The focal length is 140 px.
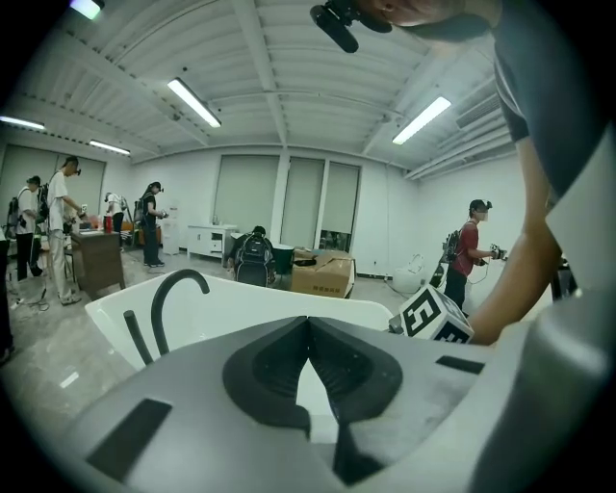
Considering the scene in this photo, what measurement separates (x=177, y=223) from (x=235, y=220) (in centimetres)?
159.6

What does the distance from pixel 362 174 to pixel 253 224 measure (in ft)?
9.370

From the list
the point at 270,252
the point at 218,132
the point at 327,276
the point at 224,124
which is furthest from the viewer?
the point at 218,132

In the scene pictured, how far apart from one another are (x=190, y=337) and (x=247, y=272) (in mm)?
849

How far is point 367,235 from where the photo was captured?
3.310 m

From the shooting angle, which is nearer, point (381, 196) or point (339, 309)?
point (339, 309)

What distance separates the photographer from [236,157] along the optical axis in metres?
3.103

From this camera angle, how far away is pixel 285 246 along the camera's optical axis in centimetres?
288.6

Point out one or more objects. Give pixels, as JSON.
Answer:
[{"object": "black faucet", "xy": [158, 314]}]

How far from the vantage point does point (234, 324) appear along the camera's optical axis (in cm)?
85.2

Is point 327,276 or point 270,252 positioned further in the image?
point 327,276

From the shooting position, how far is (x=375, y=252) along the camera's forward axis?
334.7 centimetres

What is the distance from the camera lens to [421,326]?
139mm

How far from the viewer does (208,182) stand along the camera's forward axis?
3101 mm

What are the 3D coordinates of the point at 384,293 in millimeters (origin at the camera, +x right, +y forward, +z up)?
(1613, 2681, -955)

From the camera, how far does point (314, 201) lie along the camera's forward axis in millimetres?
3318

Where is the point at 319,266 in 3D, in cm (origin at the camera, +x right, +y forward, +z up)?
(18.8, 198.0, -27.2)

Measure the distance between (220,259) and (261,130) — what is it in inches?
120.07
